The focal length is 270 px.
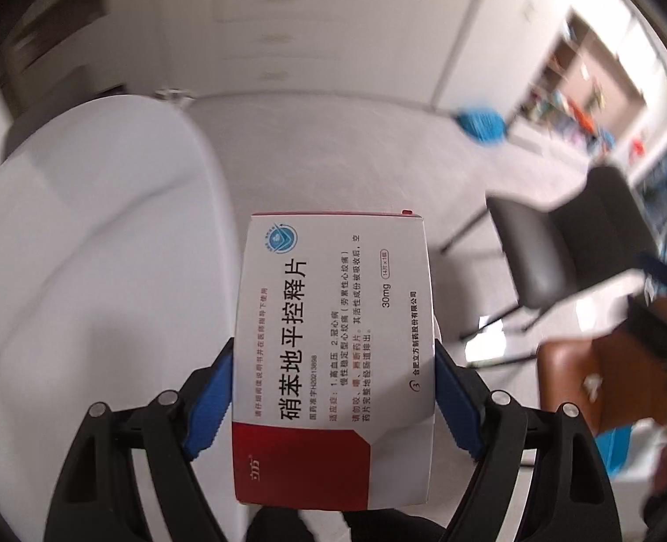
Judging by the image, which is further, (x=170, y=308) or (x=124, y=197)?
(x=124, y=197)

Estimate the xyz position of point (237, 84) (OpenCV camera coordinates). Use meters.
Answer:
(-0.669, -1.319, 1.486)

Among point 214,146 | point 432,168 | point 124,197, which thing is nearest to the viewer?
point 124,197

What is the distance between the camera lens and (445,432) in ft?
2.82

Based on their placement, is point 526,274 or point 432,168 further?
point 432,168

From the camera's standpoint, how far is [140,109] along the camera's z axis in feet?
1.16

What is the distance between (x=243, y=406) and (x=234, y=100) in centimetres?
205.2

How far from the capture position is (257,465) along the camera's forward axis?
0.08 meters

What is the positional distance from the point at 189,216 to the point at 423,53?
6.311ft

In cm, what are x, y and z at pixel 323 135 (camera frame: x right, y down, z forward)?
(-5.9, -80.3, 146.5)

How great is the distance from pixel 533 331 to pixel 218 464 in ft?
4.83

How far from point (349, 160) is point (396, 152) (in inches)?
12.61

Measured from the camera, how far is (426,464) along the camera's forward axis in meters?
0.08

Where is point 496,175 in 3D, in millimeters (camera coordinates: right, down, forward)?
(1153, -679, 1584)

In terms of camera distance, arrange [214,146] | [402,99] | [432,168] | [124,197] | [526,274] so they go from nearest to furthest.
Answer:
1. [124,197]
2. [526,274]
3. [214,146]
4. [432,168]
5. [402,99]

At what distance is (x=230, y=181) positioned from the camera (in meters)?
1.24

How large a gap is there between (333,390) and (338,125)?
1723 millimetres

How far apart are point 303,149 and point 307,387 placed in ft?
4.87

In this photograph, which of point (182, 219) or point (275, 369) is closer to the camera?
point (275, 369)

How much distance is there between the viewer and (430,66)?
1.41 m

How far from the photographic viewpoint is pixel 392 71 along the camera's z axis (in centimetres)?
148.0

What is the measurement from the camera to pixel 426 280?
0.362 feet

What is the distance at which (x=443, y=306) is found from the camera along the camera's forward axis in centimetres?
108.7
